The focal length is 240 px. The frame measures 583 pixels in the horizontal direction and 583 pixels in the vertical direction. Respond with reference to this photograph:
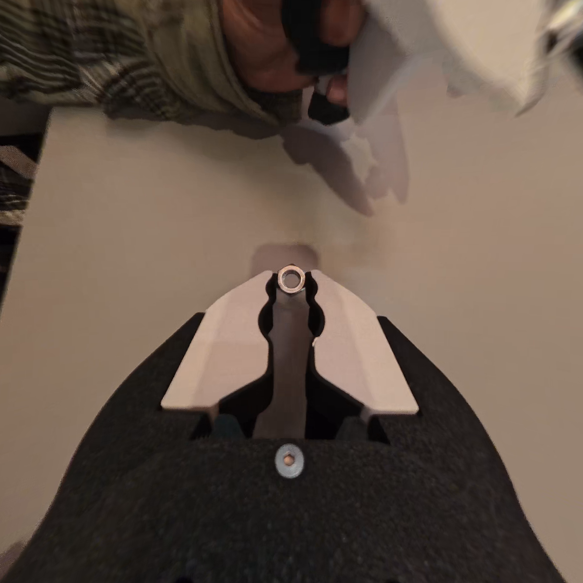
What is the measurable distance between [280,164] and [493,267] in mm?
175

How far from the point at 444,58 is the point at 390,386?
0.285 feet

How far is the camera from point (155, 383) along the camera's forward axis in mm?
68

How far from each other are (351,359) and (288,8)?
0.133 metres

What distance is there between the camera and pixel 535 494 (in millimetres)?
144

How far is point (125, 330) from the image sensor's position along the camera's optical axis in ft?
0.574

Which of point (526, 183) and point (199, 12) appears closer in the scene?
point (199, 12)

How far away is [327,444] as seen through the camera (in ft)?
0.169

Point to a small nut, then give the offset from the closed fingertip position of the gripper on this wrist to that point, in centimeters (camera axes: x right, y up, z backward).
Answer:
[291,281], offset (0.0, -0.3, -0.6)

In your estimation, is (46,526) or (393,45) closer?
(46,526)

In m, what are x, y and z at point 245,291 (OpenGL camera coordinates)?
(-0.020, 0.000, -0.107)

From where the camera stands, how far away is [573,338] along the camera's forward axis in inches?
6.32

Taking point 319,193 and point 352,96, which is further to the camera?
point 319,193

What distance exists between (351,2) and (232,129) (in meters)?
0.149

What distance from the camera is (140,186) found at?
7.78 inches

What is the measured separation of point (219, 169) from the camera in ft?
0.649

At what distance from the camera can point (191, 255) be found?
184 mm

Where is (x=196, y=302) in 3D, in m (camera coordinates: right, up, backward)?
(-0.069, -0.008, -0.177)
